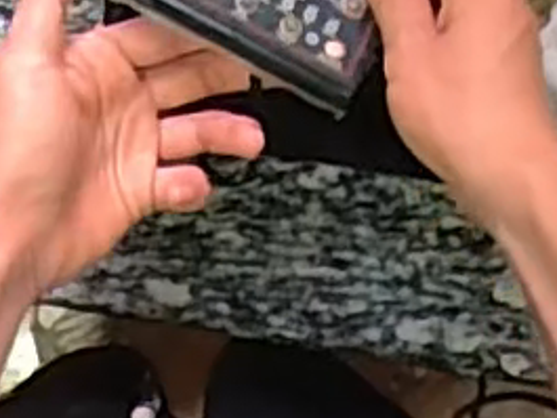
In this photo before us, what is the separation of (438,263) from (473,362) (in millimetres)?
53

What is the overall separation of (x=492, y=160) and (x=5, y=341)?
19.1 centimetres

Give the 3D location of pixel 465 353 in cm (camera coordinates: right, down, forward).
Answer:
(9.4, 7.3, 63.3)

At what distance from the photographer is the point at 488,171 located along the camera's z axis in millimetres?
448

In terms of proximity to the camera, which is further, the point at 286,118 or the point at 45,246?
the point at 286,118

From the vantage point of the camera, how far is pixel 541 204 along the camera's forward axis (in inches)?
17.10

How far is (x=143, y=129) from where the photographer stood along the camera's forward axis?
526mm

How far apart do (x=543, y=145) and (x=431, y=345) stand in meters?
0.207

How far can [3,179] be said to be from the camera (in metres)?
0.467

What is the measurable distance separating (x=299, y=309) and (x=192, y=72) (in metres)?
0.150

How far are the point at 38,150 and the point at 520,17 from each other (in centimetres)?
18.5

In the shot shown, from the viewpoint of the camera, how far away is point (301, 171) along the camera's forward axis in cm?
62.8

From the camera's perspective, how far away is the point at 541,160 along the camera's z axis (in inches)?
17.44

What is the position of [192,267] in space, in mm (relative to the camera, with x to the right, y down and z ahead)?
(-43, 29, 625)

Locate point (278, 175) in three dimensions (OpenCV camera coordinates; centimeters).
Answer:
(0.0, -1.7, 62.7)

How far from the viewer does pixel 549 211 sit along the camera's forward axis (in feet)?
1.416

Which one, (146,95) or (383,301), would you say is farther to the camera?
(383,301)

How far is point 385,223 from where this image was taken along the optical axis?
631mm

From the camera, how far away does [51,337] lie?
1.311 meters

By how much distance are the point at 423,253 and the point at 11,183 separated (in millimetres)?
239
